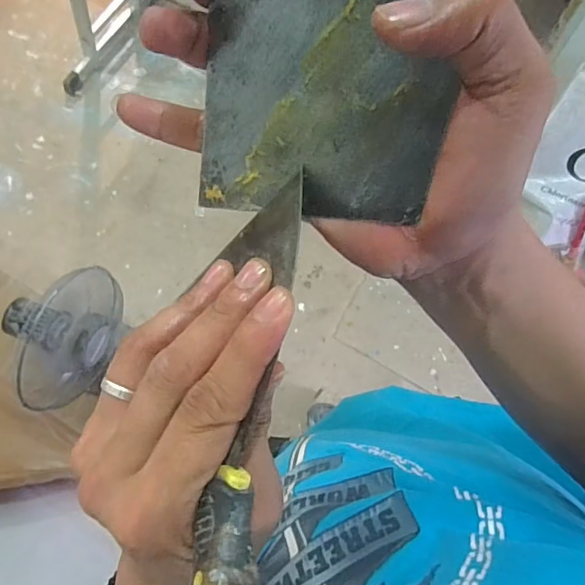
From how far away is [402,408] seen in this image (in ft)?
1.67

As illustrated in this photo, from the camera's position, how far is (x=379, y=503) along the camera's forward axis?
1.022 feet

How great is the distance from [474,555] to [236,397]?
16.3cm

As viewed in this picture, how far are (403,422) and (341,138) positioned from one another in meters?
0.36

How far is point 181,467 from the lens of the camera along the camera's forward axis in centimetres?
17.8

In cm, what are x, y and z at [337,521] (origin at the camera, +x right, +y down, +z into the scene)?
(2.7, 13.7, 31.1)

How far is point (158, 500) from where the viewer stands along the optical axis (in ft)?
0.58

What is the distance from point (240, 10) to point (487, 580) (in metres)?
0.27

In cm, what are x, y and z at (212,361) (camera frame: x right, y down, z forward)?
(-2.9, 2.5, 18.6)

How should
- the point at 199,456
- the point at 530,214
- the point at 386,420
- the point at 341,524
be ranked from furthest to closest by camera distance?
the point at 530,214
the point at 386,420
the point at 341,524
the point at 199,456

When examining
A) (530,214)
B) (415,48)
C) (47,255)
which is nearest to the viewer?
(415,48)

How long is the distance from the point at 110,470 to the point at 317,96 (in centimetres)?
16.0

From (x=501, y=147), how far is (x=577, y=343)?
4.96 inches

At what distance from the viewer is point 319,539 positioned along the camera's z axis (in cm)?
30.9

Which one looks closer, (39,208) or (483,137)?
(483,137)

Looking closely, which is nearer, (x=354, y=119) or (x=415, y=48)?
(x=415, y=48)

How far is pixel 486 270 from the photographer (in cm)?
21.8

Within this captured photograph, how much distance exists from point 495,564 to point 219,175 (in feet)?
0.73

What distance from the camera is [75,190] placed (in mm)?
1952

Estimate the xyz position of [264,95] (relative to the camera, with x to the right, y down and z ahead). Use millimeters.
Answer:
(-11, -79, 197)

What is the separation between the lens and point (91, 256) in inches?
73.43

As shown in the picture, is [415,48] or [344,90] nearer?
[415,48]

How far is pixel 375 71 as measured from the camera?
0.589 ft
